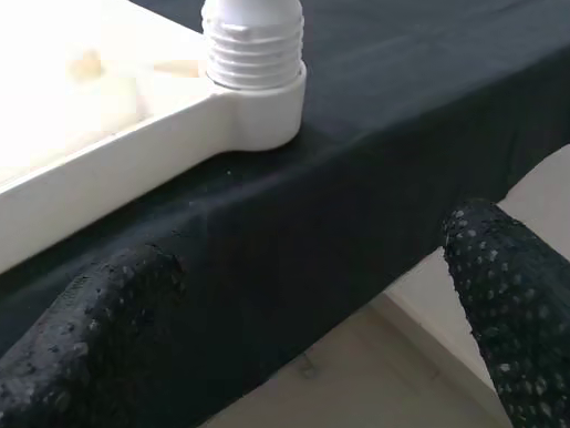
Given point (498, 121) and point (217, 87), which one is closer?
point (217, 87)

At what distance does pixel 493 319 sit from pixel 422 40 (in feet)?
1.168

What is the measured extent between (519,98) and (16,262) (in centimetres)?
36.4

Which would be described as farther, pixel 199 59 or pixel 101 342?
pixel 199 59

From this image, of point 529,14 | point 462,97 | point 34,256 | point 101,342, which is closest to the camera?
point 101,342

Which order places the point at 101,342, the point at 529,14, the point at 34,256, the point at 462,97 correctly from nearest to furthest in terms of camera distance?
1. the point at 101,342
2. the point at 34,256
3. the point at 462,97
4. the point at 529,14

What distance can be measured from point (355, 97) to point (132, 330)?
26.3 cm

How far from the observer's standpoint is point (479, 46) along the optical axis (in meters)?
0.381

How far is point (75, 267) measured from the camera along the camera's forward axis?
186 mm

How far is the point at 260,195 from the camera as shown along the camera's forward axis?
0.749 ft

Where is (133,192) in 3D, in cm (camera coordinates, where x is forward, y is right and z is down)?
(21.7, -7.4, -1.1)

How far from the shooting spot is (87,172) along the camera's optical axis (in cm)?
19.4

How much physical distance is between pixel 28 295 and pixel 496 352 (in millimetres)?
175

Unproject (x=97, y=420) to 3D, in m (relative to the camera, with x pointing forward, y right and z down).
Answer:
(0.064, -0.027, 0.030)

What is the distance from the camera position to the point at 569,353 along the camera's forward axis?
62 mm

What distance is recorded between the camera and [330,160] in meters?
0.252

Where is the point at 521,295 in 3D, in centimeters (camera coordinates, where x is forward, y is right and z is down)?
(7.2, 3.8, 1.3)

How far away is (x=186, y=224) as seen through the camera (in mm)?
208

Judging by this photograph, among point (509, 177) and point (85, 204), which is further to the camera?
point (509, 177)

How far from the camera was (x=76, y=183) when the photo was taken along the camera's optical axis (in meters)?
0.192

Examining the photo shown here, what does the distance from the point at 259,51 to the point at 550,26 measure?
0.345 m

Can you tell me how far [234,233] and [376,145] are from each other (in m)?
0.107

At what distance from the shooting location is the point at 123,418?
0.234 feet
